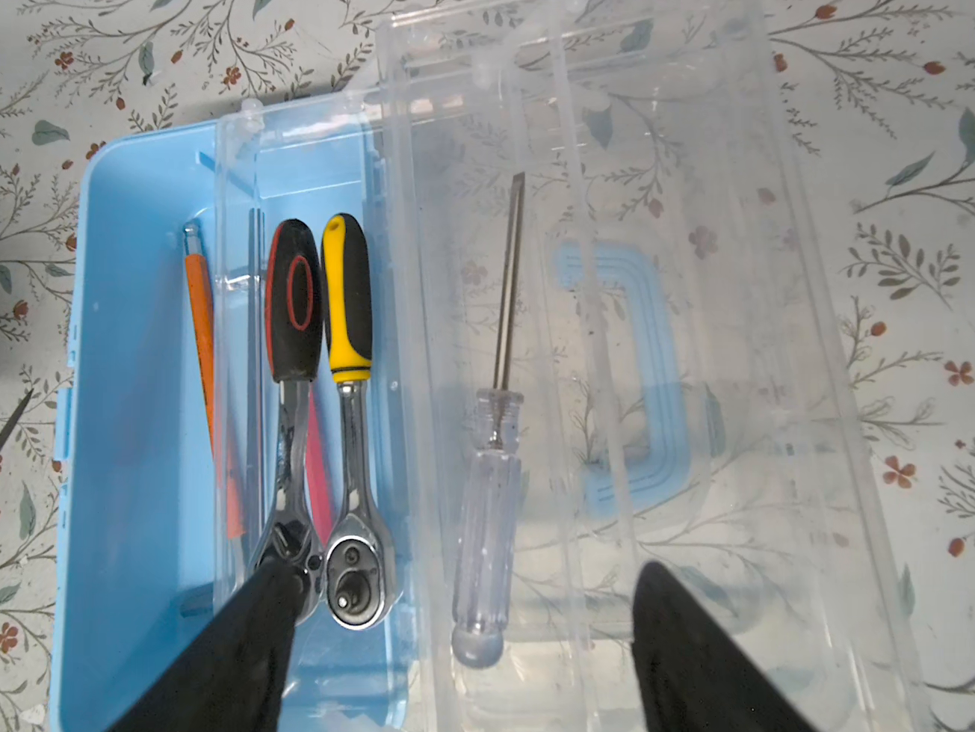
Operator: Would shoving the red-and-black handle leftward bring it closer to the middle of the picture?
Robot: no
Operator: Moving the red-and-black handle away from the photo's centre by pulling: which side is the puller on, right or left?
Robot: left
